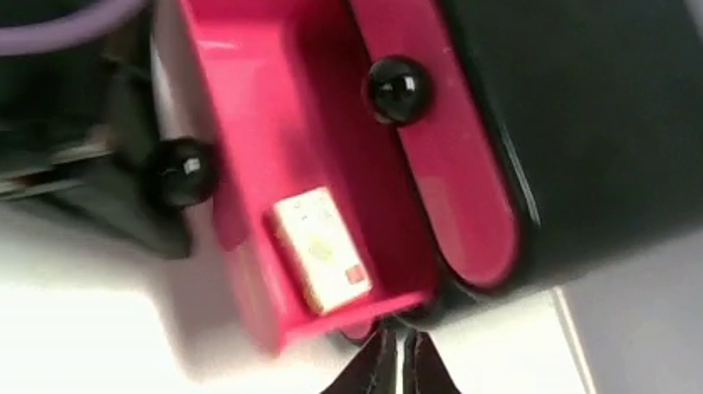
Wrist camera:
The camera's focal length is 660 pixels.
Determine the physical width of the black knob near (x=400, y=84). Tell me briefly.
About 0.027 m.
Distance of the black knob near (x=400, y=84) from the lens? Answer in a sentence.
The black knob near (x=400, y=84) sits about 0.276 m away.
